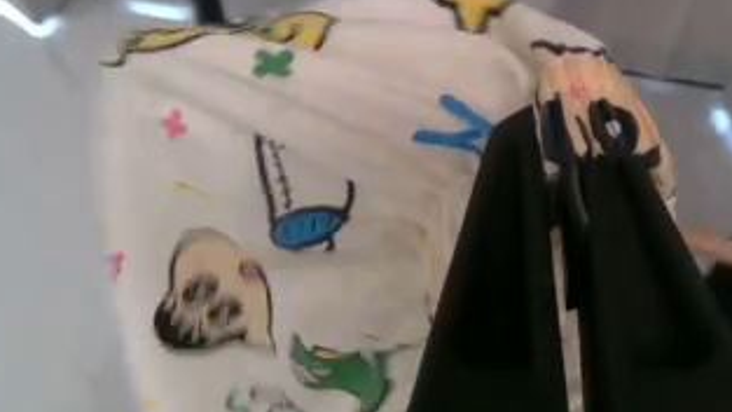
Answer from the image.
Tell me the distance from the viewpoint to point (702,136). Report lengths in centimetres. 140.4 centimetres.
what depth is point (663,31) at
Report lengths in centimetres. 136.1 centimetres.
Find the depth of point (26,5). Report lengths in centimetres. 146.7 centimetres.
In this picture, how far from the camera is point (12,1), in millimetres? 1462 millimetres.
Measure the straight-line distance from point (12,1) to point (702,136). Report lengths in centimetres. 131.4 centimetres.
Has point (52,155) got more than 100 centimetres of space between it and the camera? Yes.
